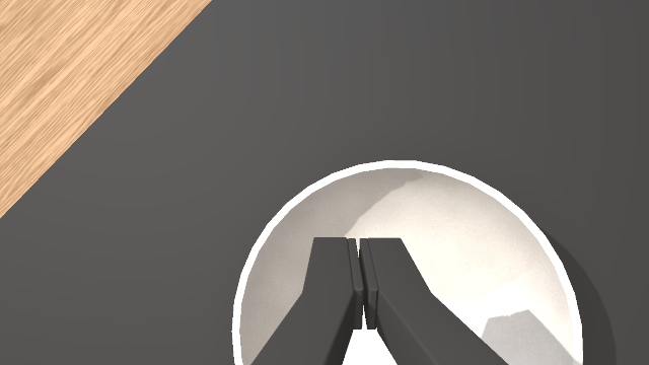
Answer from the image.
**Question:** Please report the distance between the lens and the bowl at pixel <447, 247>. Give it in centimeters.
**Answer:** Approx. 19.9 centimetres.

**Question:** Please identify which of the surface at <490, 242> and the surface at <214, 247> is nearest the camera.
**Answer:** The surface at <490, 242>.

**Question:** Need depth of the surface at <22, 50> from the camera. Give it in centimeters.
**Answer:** Approx. 126.2 centimetres.

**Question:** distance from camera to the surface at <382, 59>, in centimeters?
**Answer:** Approx. 22.5 centimetres.

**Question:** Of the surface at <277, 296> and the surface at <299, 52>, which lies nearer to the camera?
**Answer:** The surface at <277, 296>.

